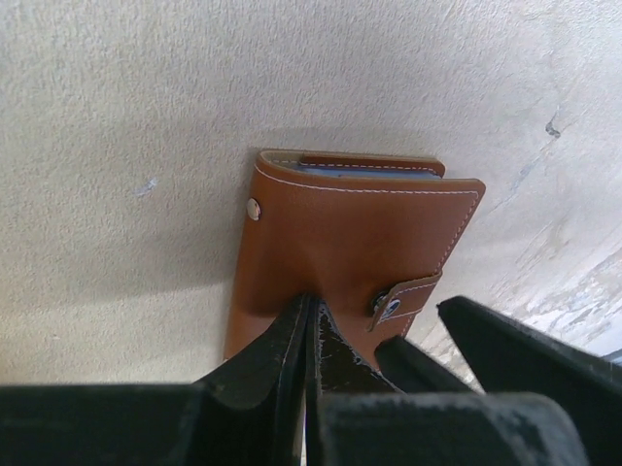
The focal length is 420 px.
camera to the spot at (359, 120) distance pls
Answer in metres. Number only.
0.129
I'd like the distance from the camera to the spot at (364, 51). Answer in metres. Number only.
0.116
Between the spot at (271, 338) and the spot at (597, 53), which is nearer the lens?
spot at (271, 338)
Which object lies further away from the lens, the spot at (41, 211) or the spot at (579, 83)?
spot at (579, 83)
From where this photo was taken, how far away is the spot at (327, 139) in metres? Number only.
0.129
